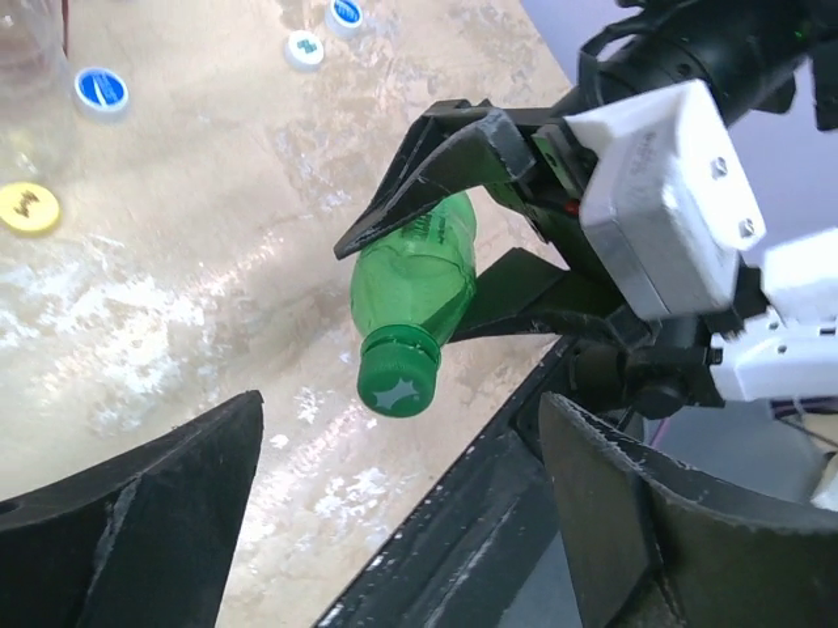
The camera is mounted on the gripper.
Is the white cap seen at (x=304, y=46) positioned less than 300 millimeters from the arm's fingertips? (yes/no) No
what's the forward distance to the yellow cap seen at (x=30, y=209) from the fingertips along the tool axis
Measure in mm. About 162 millimeters
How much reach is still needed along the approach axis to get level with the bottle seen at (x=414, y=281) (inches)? About 3.0 inches
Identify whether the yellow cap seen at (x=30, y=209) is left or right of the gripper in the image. Left
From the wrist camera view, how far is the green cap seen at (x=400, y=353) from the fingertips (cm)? About 4.5 centimeters
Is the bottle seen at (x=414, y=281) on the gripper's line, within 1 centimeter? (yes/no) No
